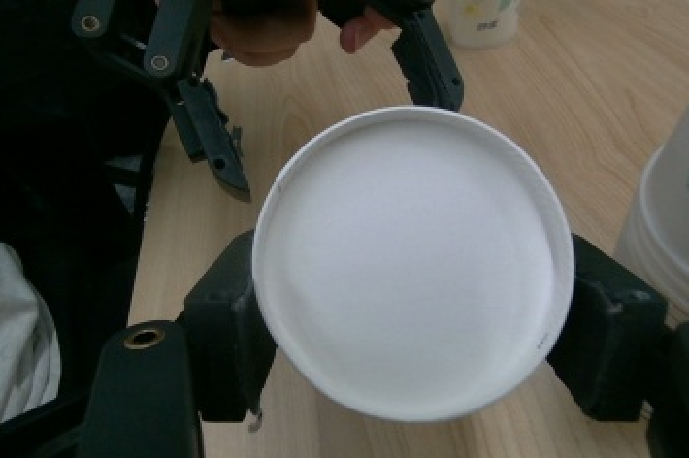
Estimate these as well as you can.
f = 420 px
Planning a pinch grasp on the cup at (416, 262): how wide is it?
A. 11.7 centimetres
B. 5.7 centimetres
B
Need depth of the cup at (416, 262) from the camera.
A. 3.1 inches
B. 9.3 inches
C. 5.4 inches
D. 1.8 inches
A
